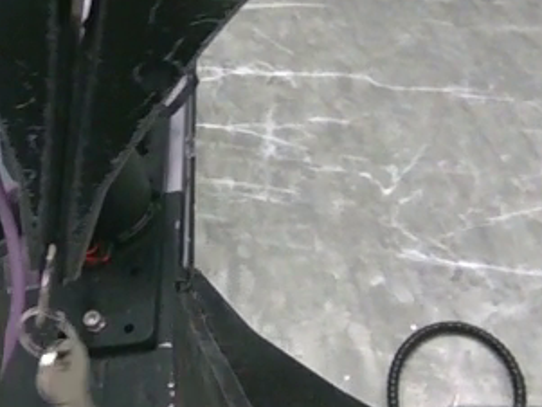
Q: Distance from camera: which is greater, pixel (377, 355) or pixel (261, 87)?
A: pixel (261, 87)
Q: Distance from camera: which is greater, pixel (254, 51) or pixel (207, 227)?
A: pixel (254, 51)
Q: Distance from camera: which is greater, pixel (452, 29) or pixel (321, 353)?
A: pixel (452, 29)
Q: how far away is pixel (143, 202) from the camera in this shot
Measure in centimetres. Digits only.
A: 48.4
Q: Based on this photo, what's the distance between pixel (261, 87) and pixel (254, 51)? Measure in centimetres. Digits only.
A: 4.1
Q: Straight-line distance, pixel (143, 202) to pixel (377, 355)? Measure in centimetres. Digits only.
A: 16.6
